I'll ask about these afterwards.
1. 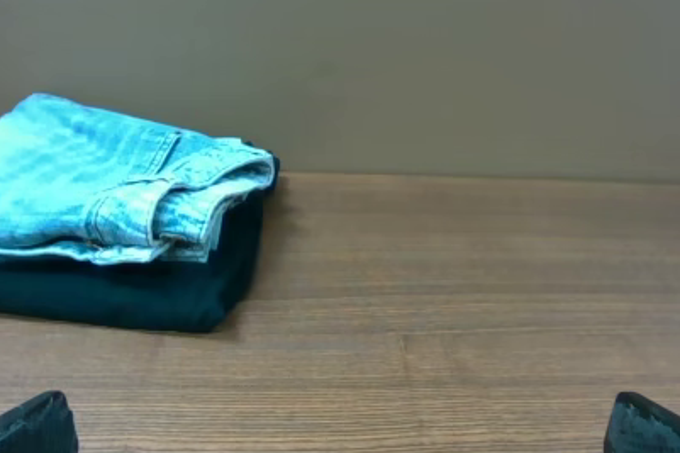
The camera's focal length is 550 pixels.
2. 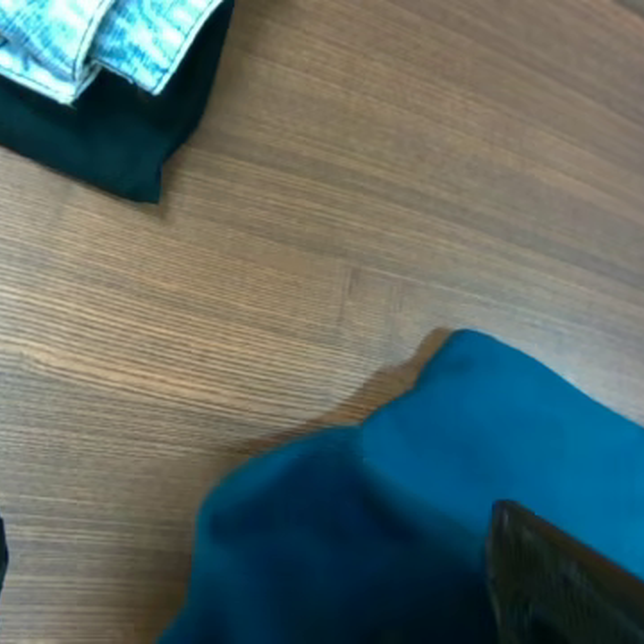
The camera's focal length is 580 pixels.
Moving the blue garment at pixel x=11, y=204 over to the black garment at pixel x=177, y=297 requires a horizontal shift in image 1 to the right.
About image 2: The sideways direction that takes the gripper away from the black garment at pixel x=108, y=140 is right.
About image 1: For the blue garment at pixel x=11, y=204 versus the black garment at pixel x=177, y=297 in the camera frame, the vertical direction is up.
